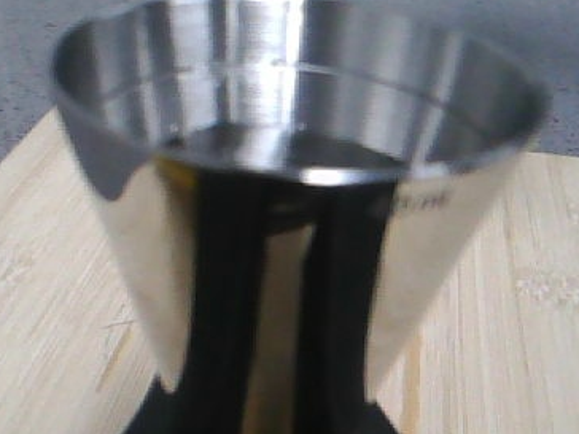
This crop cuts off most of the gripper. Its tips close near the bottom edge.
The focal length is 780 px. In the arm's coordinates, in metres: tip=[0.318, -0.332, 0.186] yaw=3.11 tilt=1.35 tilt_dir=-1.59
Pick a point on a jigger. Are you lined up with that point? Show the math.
Jigger: at (237, 197)
Spot straight below the gripper: (259, 427)
Offset right in the picture ≈ -0.002 m
Offset up in the picture ≈ -0.033 m (measured in the arm's xy plane; from this camera angle, the point appears above the landing spot)
Picture right, in the arm's axes = (cos(yaw), sin(yaw)) = (cos(3.11), sin(3.11)) = (-1.000, 0.032)
Picture up, in the arm's axes = (-sin(yaw), cos(yaw)) = (-0.032, -1.000)
Move = offset right * picture right + offset up * picture up = -0.002 * (-1.000, 0.032) + (-0.033) * (-0.032, -1.000) = (0.003, 0.033) m
Target = tip + move = (0.318, -0.332) + (0.003, 0.033) = (0.321, -0.299) m
Length of the move = sqrt(0.003^2 + 0.033^2) = 0.033 m
Lined up (within 0.02 m)? 0.033 >= 0.02, so no
